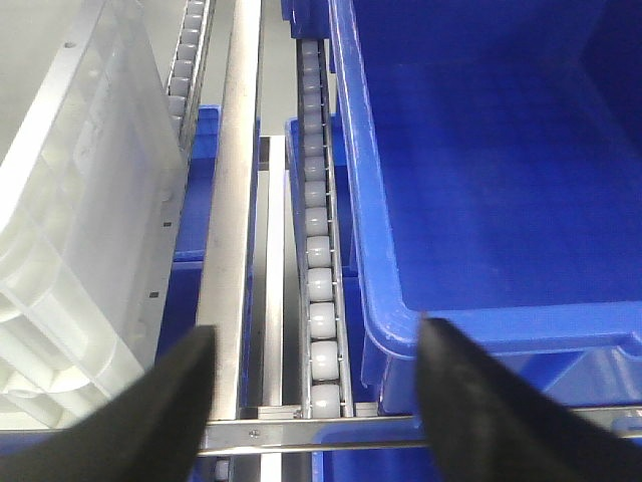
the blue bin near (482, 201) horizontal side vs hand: right
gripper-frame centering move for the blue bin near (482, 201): right 16.2 centimetres; down 8.3 centimetres
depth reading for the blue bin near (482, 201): 48.7 centimetres
